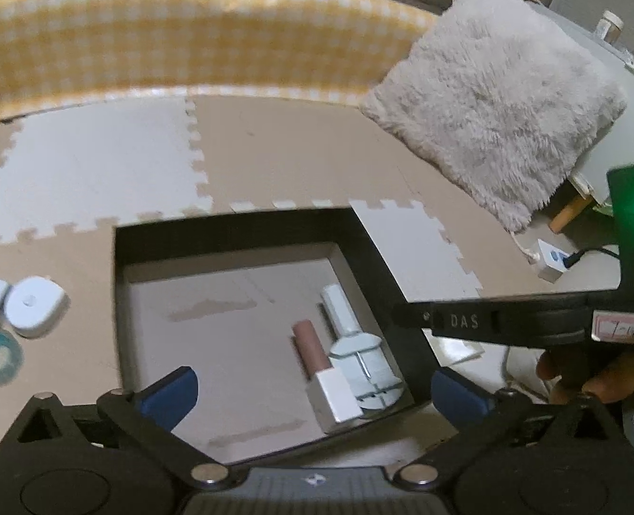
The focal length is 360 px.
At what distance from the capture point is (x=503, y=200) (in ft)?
1.683

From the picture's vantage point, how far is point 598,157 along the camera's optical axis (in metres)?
0.460

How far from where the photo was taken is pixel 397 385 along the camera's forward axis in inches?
10.00

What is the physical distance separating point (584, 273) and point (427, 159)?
1.029 feet

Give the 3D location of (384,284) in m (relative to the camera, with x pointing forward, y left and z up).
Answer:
(0.275, -0.053, -0.021)

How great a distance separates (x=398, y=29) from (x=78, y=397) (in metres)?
0.671

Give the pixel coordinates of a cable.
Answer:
[597, 250]

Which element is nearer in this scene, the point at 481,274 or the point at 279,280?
the point at 279,280

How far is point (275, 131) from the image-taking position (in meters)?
0.497

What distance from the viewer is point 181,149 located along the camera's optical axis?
0.416 meters

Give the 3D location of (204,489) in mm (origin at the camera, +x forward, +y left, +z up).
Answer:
(53, 21, -42)

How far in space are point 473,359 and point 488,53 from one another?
456mm

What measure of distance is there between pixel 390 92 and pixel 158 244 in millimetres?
498

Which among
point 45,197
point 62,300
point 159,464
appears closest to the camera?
point 159,464

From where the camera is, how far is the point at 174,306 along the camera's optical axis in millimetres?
271

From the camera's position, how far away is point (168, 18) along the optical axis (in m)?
0.384

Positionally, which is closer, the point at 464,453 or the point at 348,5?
the point at 464,453

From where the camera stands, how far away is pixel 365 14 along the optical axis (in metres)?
0.476

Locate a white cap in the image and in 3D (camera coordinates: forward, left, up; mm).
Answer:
(334,400), at (223, -12, -95)

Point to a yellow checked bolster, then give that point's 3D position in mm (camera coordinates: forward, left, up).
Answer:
[173, 31], at (407, 204, 333)

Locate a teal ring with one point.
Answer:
(0, 352)

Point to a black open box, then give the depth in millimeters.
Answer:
(240,231), 282 millimeters
